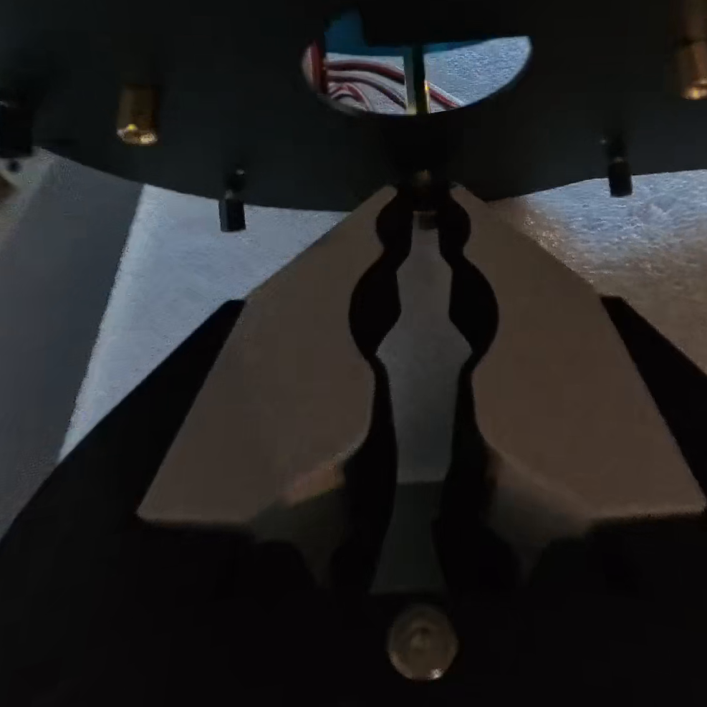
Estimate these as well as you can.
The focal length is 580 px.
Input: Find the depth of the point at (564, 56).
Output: 9.1 cm
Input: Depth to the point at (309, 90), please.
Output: 10.2 cm
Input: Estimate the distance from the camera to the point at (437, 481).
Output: 14.2 cm
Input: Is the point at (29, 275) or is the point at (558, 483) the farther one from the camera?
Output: the point at (29, 275)
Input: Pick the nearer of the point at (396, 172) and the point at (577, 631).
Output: the point at (577, 631)
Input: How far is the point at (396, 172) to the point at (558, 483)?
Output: 9.8 cm
